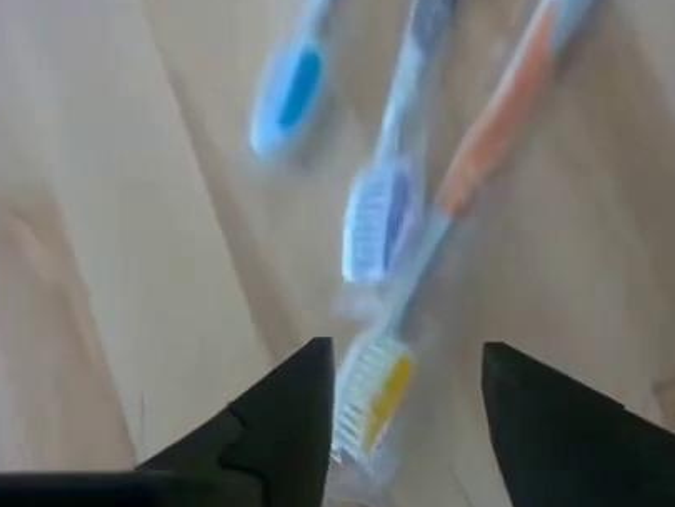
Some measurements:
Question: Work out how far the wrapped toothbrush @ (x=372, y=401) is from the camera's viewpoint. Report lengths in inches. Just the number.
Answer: 6.1

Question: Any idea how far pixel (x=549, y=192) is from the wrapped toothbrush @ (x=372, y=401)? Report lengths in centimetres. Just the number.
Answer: 8.0

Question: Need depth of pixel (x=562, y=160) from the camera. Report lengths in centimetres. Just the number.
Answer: 15.9

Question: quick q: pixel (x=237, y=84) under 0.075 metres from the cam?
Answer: no

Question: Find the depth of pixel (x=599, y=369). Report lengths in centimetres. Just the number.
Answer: 15.1

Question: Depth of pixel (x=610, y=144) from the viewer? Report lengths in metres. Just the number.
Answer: 0.158

